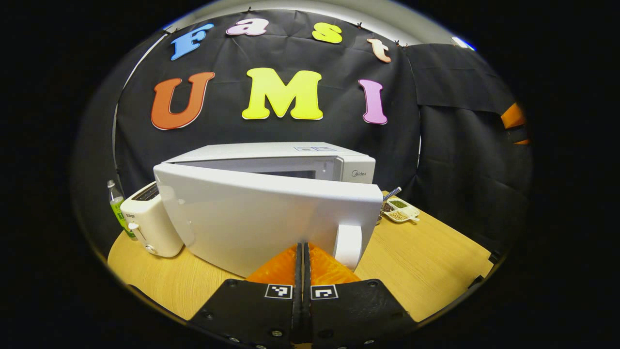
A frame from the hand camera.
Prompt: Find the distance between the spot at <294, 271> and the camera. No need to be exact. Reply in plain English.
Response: The distance from the camera to the spot at <294, 271> is 4in.

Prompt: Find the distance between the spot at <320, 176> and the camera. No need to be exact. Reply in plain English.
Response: The distance from the camera to the spot at <320, 176> is 11in.

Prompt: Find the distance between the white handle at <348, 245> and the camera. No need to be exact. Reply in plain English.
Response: The distance from the camera to the white handle at <348, 245> is 5in.

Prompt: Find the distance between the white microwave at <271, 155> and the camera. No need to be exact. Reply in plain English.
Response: The distance from the camera to the white microwave at <271, 155> is 10in.

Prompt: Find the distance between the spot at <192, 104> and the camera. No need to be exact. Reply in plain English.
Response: The distance from the camera to the spot at <192, 104> is 17in.

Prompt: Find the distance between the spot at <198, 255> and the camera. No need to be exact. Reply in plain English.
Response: The distance from the camera to the spot at <198, 255> is 8in.

